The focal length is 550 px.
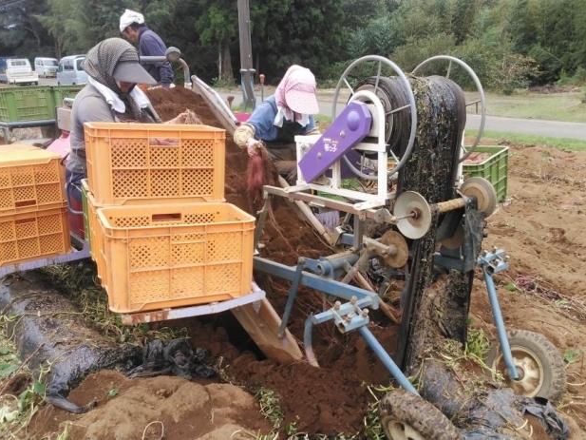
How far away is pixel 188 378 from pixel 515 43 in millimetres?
32071

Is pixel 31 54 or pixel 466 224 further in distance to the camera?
pixel 31 54

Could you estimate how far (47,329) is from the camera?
3958 mm

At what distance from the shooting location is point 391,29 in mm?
35800

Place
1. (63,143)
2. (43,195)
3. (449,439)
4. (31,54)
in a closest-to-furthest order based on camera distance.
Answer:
(449,439), (43,195), (63,143), (31,54)

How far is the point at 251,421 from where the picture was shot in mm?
3090

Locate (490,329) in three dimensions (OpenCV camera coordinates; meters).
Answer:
(1.63, 0.90, 4.50)

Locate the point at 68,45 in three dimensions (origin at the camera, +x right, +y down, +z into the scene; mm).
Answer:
(-15832, -12361, 39832)

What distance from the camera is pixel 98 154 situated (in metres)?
3.25

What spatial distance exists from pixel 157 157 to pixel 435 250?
184 centimetres

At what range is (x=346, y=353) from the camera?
146 inches

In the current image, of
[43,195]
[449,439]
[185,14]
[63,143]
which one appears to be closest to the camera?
[449,439]

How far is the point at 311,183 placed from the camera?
12.1ft

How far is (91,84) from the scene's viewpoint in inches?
175

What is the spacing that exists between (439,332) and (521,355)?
65 cm

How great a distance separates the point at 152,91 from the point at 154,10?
28012mm

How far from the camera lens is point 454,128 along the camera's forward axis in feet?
10.8

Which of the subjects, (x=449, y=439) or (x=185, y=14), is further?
(x=185, y=14)

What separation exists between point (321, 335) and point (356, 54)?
3483 centimetres

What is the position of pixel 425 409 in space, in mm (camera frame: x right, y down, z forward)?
(674, 965, 2801)

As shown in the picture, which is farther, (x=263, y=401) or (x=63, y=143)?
(x=63, y=143)

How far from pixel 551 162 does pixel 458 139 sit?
809cm

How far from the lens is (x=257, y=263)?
4021 mm
